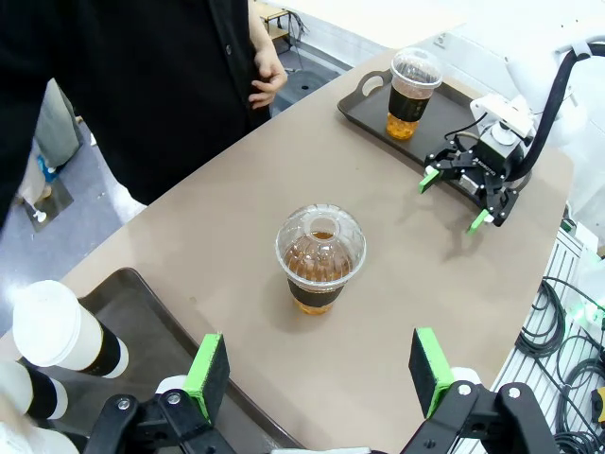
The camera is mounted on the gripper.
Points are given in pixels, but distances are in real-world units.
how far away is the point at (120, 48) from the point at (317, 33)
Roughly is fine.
Roughly 198 centimeters.

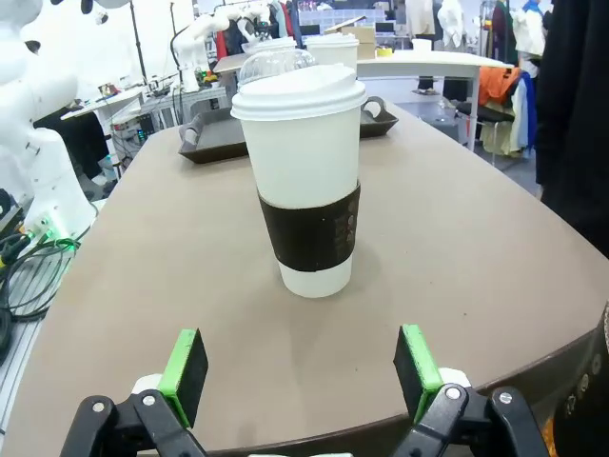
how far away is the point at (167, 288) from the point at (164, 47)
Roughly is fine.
Roughly 262 centimeters.

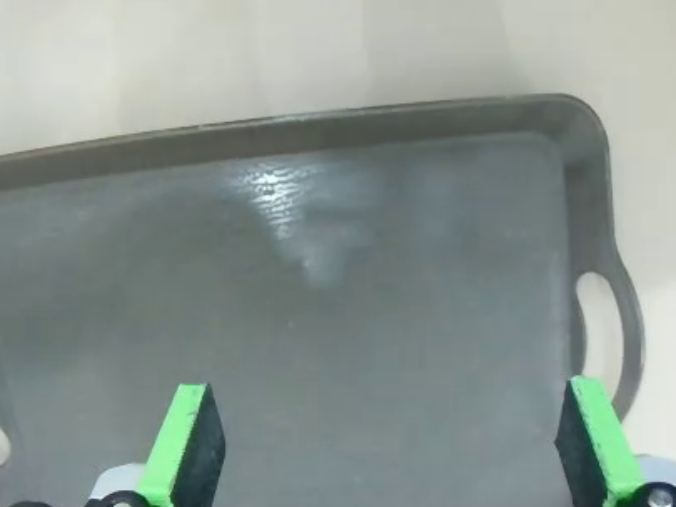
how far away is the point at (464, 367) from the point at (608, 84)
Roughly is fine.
Roughly 19 centimeters.

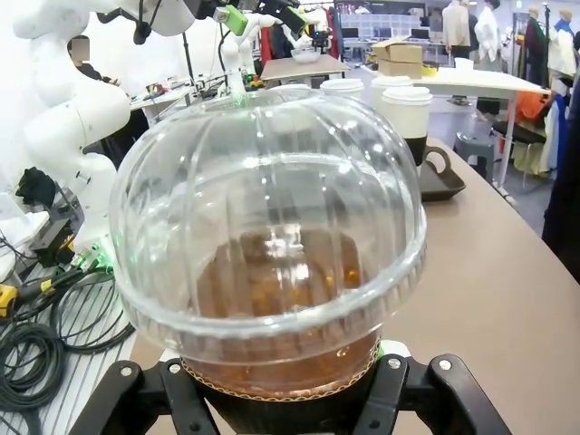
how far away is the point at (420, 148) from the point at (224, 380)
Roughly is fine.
Roughly 55 centimeters.

